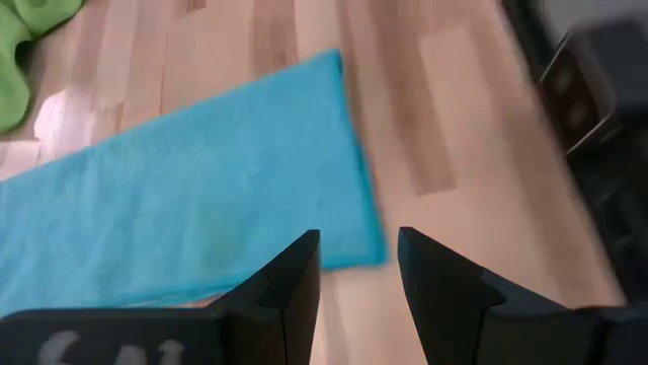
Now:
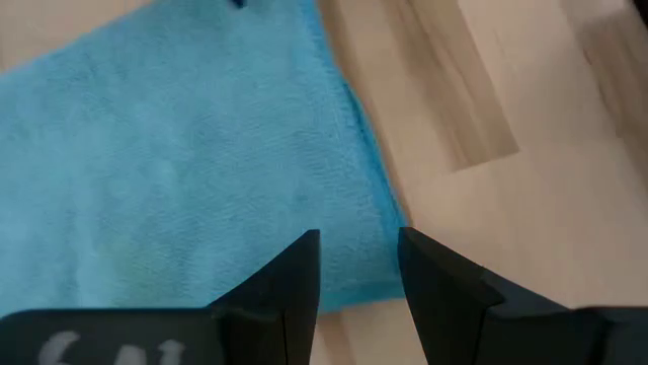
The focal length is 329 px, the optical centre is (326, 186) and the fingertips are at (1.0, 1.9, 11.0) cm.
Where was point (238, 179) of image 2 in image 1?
[286, 188]
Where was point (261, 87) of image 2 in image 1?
[307, 134]
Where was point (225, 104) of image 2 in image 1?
[285, 142]
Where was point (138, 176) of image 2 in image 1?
[229, 180]
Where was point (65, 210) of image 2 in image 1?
[185, 198]
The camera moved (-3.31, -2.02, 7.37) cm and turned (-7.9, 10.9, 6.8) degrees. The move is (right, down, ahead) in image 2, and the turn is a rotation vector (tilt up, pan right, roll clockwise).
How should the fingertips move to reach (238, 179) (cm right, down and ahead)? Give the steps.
In image 1: (286, 188)
Lens distortion: small
With the camera's turn undone = (286, 188) rotated by (7.9, -10.9, -6.8) degrees = (217, 150)
Disparity in y = 150 - 179 = -29 px
Pixels from centre = 150 - 186 = -36 px
Depth = (focal length * move down - pixels from centre * move ahead) / disparity = (329 * (-2.02) - (-36) * 7.37) / (-29) = (-664.58 - (-265.32)) / (-29) = -399.26 / (-29) = 13.8 cm
Right of the camera = (x - centre x) * depth / focal length = (238 - 326) * 13.8 / 329 = -3.7 cm
Down from the camera = (y - centre y) * depth / focal length = (179 - 186) * 13.8 / 329 = -0.3 cm
From the fingertips = (right, down, depth) - fingertips = (-3.7, -0.3, 13.8) - (1.0, 1.9, 11.0) = (-4.7, -2.2, 2.8) cm
Is that point where the fingertips would close? no
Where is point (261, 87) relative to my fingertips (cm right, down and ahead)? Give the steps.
In image 1: (307, 134)
Lens distortion: small
With the camera's turn undone = (307, 134) rotated by (7.9, -10.9, -6.8) degrees = (232, 90)
Disparity in x = 232 - 261 = -29 px
Pixels from centre = 232 - 326 = -94 px
Depth = (focal length * move right - pixels from centre * move ahead) / disparity = (329 * (-3.31) - (-94) * 7.37) / (-29) = (-1088.99 - (-692.78)) / (-29) = -396.21 / (-29) = 13.7 cm
Right of the camera = (x - centre x) * depth / focal length = (261 - 326) * 13.7 / 329 = -2.7 cm
Down from the camera = (y - centre y) * depth / focal length = (87 - 186) * 13.7 / 329 = -4.1 cm
From the fingertips = (right, down, depth) - fingertips = (-2.7, -4.1, 13.7) - (1.0, 1.9, 11.0) = (-3.7, -6.0, 2.7) cm
Is that point where the fingertips would close? no
